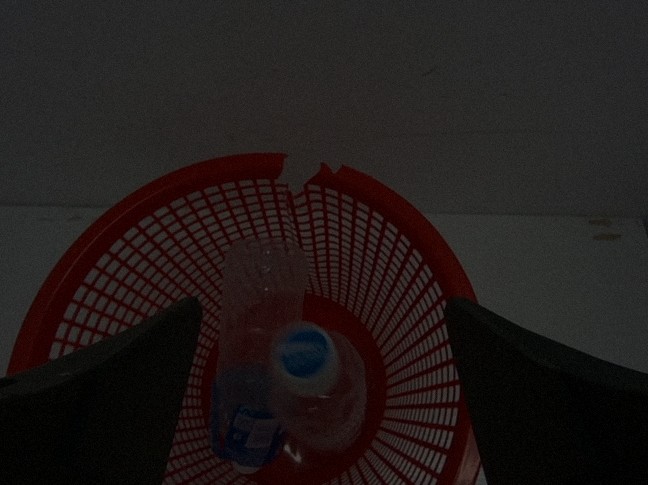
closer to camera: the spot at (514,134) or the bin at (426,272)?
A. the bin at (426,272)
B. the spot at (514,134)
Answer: A. the bin at (426,272)
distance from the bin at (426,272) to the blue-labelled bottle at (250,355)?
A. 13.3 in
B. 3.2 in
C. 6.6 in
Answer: C. 6.6 in
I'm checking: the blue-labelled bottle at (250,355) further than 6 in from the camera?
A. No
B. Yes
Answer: B. Yes
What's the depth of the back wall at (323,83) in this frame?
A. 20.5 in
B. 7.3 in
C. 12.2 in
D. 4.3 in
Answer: C. 12.2 in
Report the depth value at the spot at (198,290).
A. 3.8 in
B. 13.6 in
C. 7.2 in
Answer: B. 13.6 in
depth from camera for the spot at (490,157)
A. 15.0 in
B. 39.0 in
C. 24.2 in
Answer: A. 15.0 in
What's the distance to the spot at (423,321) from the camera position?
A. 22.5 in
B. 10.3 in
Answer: B. 10.3 in
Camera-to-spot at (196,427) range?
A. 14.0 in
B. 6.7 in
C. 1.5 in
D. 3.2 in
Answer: A. 14.0 in
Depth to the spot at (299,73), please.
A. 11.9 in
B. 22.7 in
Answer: A. 11.9 in
